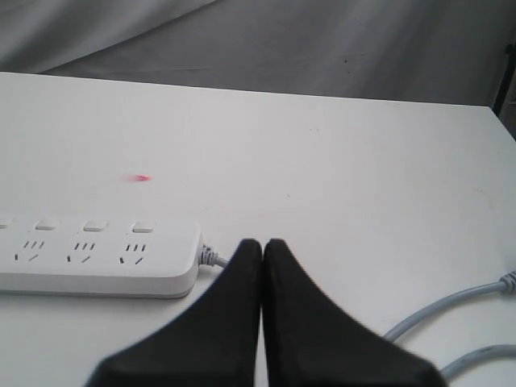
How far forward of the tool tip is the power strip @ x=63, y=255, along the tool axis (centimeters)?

17.5 cm

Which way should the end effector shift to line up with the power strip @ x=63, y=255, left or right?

left

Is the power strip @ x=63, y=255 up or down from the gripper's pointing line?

down

